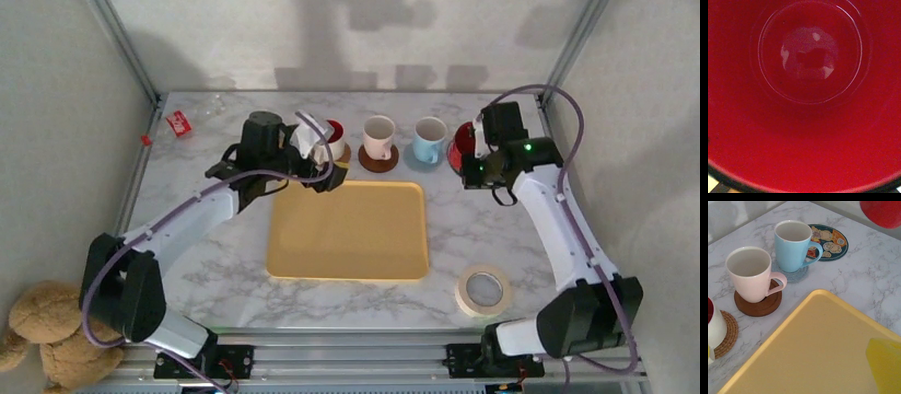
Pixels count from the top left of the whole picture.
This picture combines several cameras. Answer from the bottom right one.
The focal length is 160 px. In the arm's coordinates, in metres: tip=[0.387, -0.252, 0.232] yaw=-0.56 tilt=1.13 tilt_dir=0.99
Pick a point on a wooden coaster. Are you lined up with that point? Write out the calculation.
Wooden coaster: pixel (760, 307)
Where the gripper would land if it went straight down: (781, 385)
Offset right in the image ≈ -0.049 m
Offset up in the image ≈ 0.148 m
Image right, in the arm's axes = (cos(yaw), sin(yaw)) = (cos(-0.56), sin(-0.56)) = (0.847, -0.531)
Image up, in the arm's axes = (-sin(yaw), cos(yaw)) = (0.531, 0.847)
Move = offset right * image right + offset up * image up = -0.049 * (0.847, -0.531) + 0.148 * (0.531, 0.847) = (0.037, 0.151) m
Target = tip + move = (0.387, -0.252) + (0.037, 0.151) = (0.424, -0.101) m
Distance to move = sqrt(0.037^2 + 0.151^2) = 0.155 m
Lined up (within 0.02 m)? 0.155 >= 0.02, so no
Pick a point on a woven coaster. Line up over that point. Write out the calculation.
Woven coaster: pixel (729, 331)
Where the gripper would land if it went straight down: (781, 385)
Offset right in the image ≈ -0.106 m
Offset up in the image ≈ 0.092 m
Image right, in the arm's axes = (cos(yaw), sin(yaw)) = (cos(-0.56), sin(-0.56)) = (0.847, -0.531)
Image up, in the arm's axes = (-sin(yaw), cos(yaw)) = (0.531, 0.847)
Move = offset right * image right + offset up * image up = -0.106 * (0.847, -0.531) + 0.092 * (0.531, 0.847) = (-0.041, 0.134) m
Target = tip + move = (0.387, -0.252) + (-0.041, 0.134) = (0.346, -0.118) m
Distance to move = sqrt((-0.041)^2 + 0.134^2) = 0.140 m
Lined up before moving (within 0.02 m)? 0.140 >= 0.02, so no
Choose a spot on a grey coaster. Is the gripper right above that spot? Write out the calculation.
Grey coaster: pixel (798, 275)
Where the gripper would land if it went straight down: (781, 385)
Offset right in the image ≈ 0.038 m
Offset up in the image ≈ 0.250 m
Image right, in the arm's axes = (cos(yaw), sin(yaw)) = (cos(-0.56), sin(-0.56)) = (0.847, -0.531)
Image up, in the arm's axes = (-sin(yaw), cos(yaw)) = (0.531, 0.847)
Move = offset right * image right + offset up * image up = 0.038 * (0.847, -0.531) + 0.250 * (0.531, 0.847) = (0.165, 0.192) m
Target = tip + move = (0.387, -0.252) + (0.165, 0.192) = (0.552, -0.060) m
Distance to move = sqrt(0.165^2 + 0.192^2) = 0.253 m
Lined up (within 0.02 m)? 0.253 >= 0.02, so no
